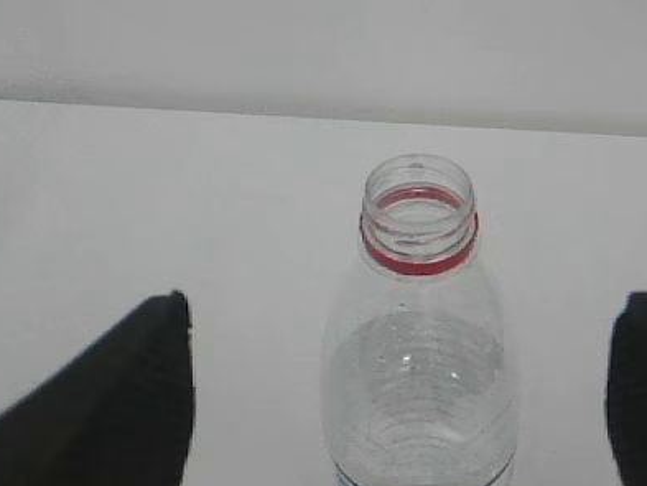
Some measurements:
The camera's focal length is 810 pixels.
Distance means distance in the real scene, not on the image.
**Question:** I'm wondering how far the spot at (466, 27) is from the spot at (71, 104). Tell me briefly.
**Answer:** Around 32 centimeters.

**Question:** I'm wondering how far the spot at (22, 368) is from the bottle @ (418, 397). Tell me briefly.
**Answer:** Around 29 centimeters.

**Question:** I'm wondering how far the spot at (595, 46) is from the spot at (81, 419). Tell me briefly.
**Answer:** Around 50 centimeters.

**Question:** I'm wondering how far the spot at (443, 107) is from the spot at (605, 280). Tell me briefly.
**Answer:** Around 19 centimeters.

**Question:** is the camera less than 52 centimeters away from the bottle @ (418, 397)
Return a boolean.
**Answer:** true

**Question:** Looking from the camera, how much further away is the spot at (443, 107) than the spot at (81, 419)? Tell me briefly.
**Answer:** About 50 centimeters further away.

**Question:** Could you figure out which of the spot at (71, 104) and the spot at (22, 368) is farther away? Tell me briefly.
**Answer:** The spot at (71, 104), I'd say.

